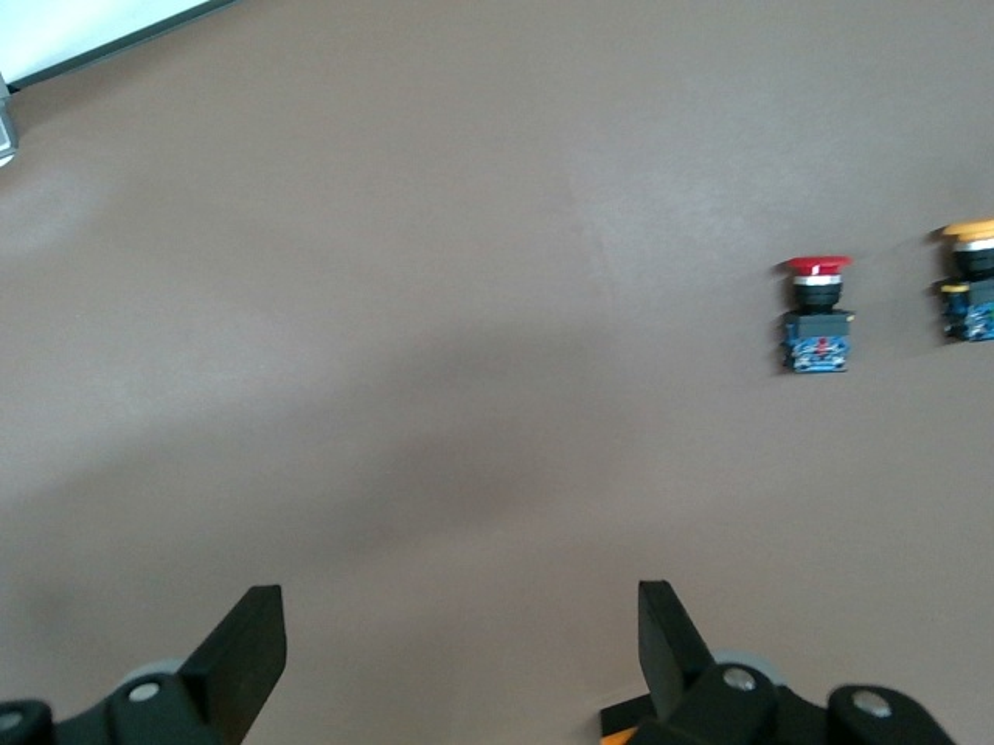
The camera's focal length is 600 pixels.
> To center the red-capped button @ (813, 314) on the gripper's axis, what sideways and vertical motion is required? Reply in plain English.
The alignment correction needed for the red-capped button @ (813, 314) in the end effector's frame is 22.2 centimeters to the right and 7.2 centimeters up.
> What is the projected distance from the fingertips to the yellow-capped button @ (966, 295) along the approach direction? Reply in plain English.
In the gripper's forward direction, the gap from the tips to the yellow-capped button @ (966, 295) measures 23.0 centimeters.
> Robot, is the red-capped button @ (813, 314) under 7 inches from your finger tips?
no
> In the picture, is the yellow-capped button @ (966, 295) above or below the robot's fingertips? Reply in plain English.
The yellow-capped button @ (966, 295) appears above the robot's fingertips in the picture.
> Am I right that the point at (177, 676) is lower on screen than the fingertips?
Yes.
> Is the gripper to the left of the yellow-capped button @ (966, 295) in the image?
yes
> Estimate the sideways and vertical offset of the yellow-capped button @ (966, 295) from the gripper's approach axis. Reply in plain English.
To line the gripper up with the yellow-capped button @ (966, 295) in its own frame, it should move 31.5 centimeters to the right and 8.5 centimeters up.
